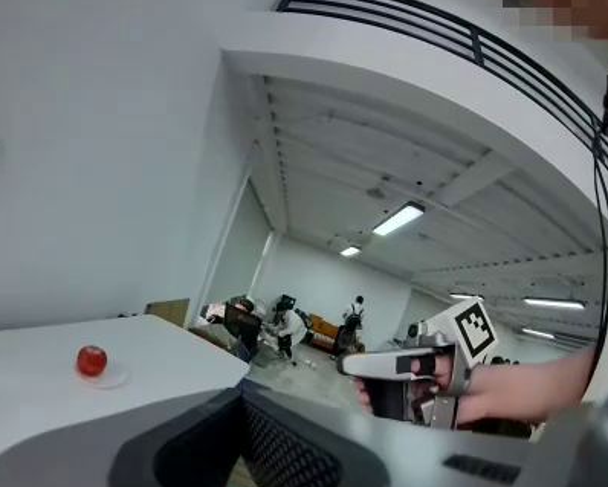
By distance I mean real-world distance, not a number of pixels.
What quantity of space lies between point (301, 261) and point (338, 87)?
14.334 feet

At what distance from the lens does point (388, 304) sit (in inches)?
220.04

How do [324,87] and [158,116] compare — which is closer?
[158,116]

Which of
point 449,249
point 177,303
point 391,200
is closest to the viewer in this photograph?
point 177,303

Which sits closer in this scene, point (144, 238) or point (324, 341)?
point (144, 238)

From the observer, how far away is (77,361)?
1.091 feet

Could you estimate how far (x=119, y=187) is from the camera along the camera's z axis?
29.84 inches

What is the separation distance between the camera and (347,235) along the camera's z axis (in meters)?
5.238

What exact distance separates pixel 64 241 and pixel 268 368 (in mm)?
3373

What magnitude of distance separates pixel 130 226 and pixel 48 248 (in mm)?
424

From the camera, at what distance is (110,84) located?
22.09 inches

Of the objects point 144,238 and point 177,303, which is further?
point 177,303

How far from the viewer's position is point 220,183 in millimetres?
1801

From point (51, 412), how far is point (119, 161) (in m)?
0.899

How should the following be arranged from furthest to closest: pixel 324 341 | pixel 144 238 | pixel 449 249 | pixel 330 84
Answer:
1. pixel 324 341
2. pixel 449 249
3. pixel 330 84
4. pixel 144 238

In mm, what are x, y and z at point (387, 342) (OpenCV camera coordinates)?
(2142, 2355, 5429)

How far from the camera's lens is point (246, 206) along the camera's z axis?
3299 mm

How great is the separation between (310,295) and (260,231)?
1.958 metres

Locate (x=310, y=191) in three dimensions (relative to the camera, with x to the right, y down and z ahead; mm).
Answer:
(120, -825, 3746)

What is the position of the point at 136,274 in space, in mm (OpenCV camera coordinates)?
(-878, 141, 1000)

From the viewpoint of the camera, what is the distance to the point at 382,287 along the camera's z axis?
5630 mm

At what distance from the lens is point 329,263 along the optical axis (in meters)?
5.550

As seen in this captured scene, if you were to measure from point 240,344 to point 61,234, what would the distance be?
63.52 inches
